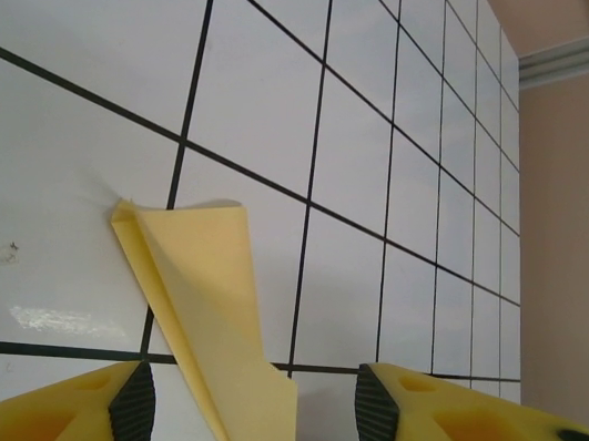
1. distance from fingertips to the paper at (212,298)?
about 12.3 centimetres
